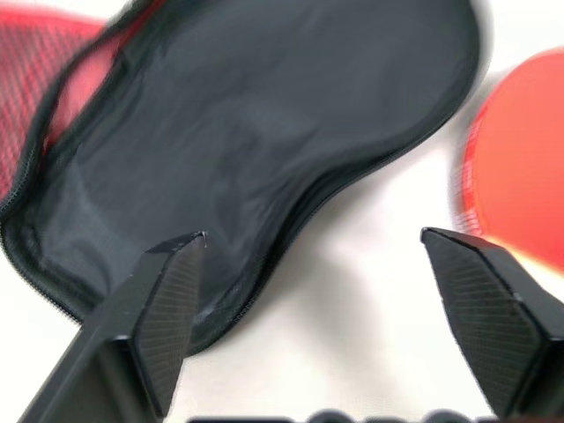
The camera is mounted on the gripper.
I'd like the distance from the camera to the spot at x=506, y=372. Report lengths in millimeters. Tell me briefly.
I'd say 67 mm.
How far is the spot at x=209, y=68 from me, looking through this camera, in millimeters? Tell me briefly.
The depth is 190 mm.
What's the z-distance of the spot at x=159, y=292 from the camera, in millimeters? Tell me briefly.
Looks like 69 mm.
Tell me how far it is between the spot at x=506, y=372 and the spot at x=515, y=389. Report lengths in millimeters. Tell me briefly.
About 3 mm.
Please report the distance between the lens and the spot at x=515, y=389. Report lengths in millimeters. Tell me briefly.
65 mm, roughly.
